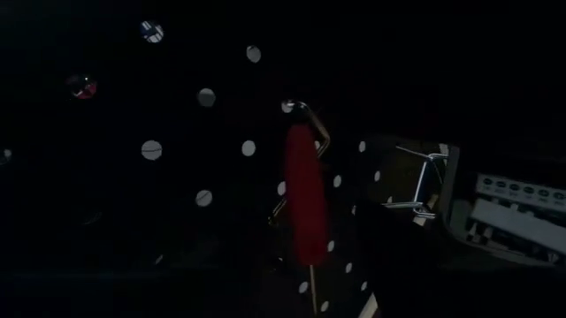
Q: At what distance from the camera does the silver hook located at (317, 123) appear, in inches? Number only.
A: 6.8
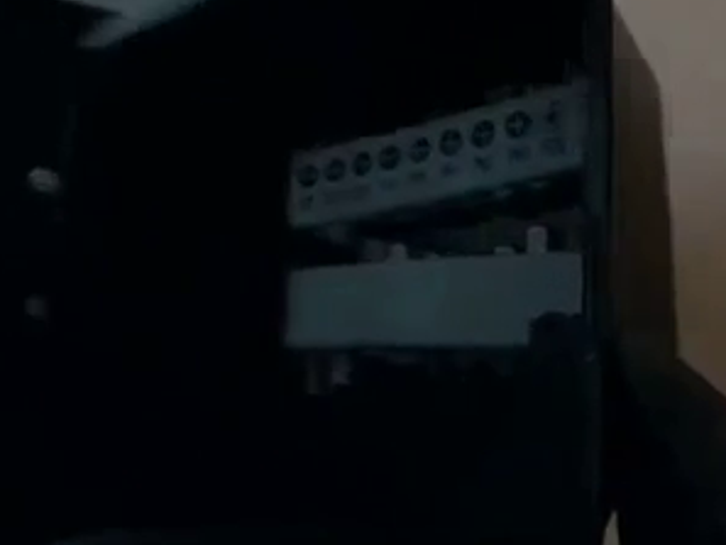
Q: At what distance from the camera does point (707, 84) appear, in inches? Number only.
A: 7.9
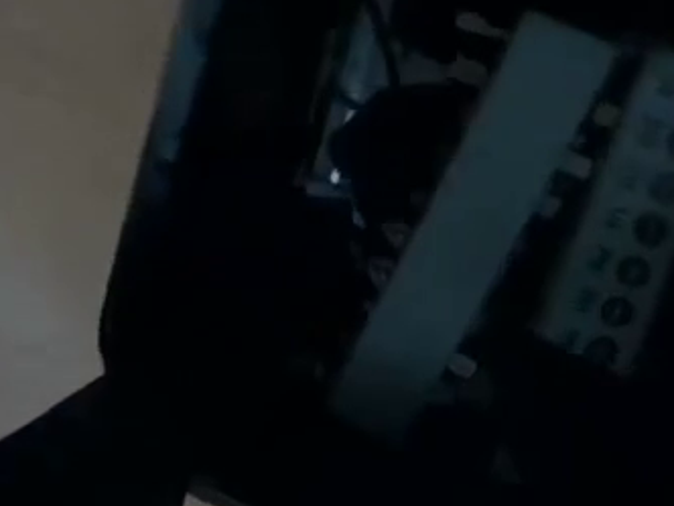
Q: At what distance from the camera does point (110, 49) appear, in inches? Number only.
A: 8.2
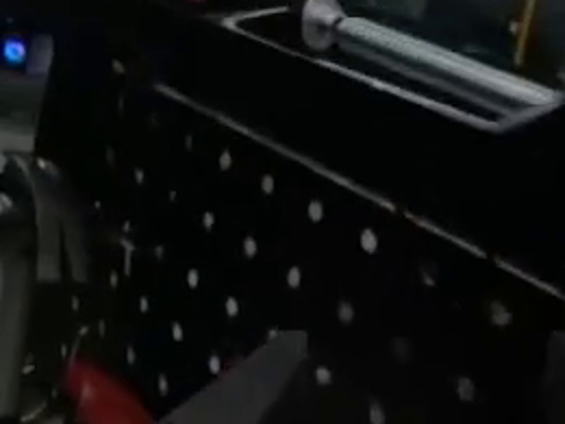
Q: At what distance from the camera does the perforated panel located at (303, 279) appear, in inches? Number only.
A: 12.5
